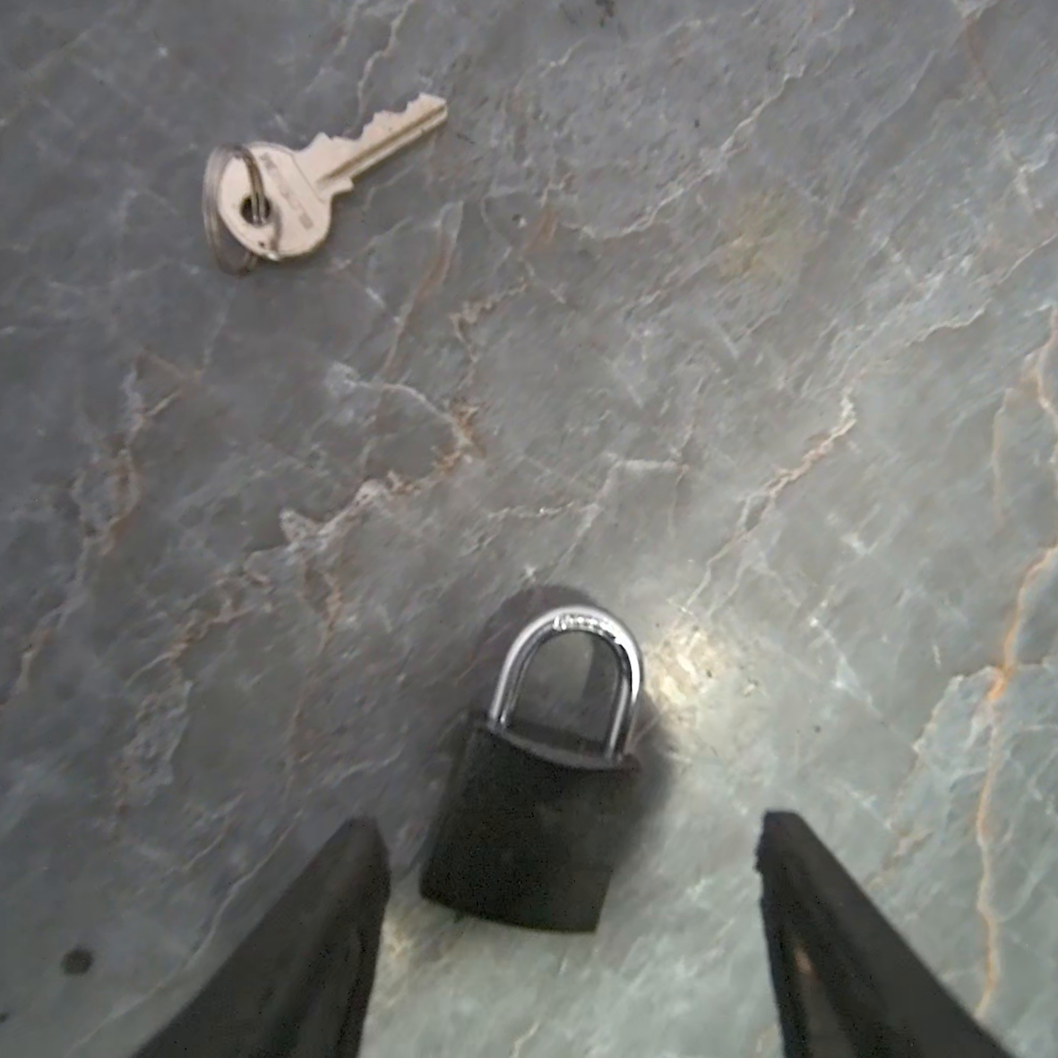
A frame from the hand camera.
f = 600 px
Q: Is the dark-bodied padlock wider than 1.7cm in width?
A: yes
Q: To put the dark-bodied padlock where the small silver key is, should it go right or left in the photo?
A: left
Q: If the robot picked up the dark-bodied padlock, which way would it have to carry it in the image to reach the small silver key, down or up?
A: up
